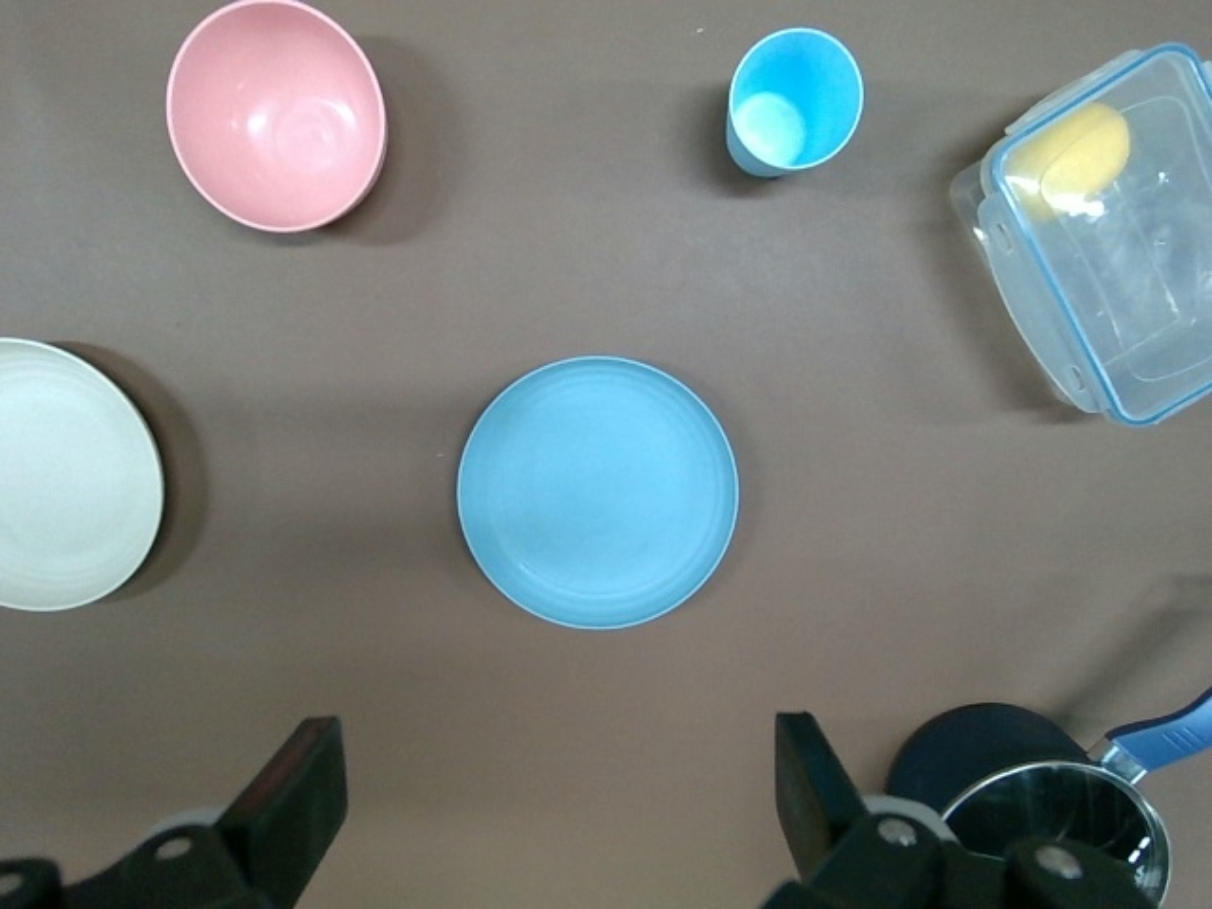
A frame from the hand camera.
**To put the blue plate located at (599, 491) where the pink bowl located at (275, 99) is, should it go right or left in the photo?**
Left

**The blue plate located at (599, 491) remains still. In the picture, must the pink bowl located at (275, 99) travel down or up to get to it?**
Down

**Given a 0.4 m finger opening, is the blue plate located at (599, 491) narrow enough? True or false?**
True

